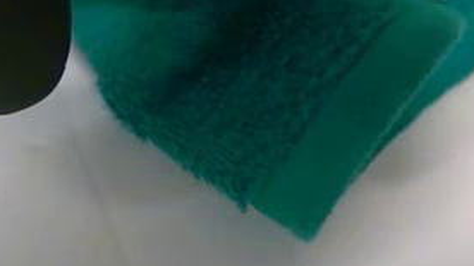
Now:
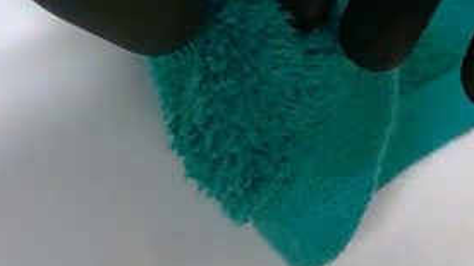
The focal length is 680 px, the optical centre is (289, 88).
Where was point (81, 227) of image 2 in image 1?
out of view
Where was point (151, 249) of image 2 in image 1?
out of view
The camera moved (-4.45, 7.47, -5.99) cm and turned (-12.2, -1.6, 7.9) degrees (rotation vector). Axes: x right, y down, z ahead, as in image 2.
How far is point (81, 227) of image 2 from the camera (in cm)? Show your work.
Match in image 1: out of view, so can't triangulate
Depth by eye ≈ 17.5 cm
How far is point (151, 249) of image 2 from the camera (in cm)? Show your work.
Match in image 1: out of view, so can't triangulate
Depth by eye ≈ 17.8 cm
